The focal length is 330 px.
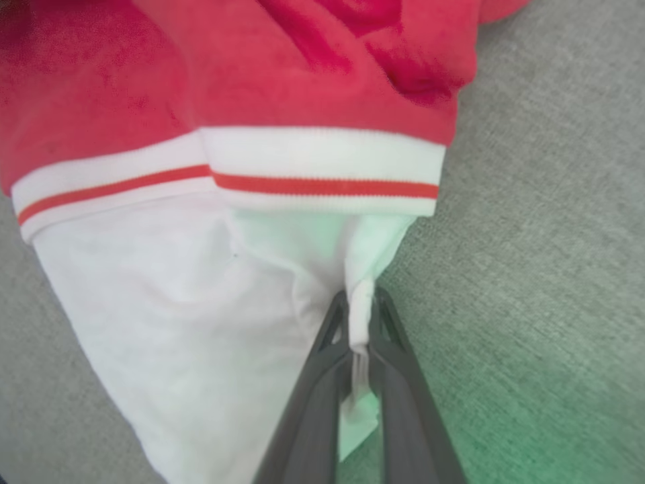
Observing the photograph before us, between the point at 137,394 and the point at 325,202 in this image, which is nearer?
the point at 325,202

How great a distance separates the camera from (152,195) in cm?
10.2

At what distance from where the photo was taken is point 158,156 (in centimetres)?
10.1

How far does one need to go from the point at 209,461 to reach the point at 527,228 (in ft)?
0.360

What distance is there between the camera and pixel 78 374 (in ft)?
0.370

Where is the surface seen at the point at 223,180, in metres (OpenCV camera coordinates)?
(-0.021, -0.013, 0.074)

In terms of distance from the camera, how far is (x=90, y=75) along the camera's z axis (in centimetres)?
11.0

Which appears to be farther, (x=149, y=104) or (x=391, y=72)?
(x=149, y=104)

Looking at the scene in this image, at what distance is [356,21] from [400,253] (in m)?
0.061

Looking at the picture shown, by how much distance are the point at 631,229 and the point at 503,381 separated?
53 millimetres

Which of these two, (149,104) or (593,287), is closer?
(593,287)

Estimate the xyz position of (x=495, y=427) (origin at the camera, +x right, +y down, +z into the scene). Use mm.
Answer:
(45, 48, 83)

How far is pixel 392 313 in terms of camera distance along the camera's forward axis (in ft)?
0.259

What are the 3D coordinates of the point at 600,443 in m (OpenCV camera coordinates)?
(0.071, 0.051, 0.077)

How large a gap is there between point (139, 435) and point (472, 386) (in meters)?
0.097

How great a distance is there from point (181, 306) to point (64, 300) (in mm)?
40

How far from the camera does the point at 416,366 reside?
0.219 ft

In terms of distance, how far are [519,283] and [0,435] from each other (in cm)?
17.7

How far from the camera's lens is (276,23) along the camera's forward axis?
0.262 feet

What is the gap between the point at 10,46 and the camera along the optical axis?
119 mm

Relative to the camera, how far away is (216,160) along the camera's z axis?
0.075m
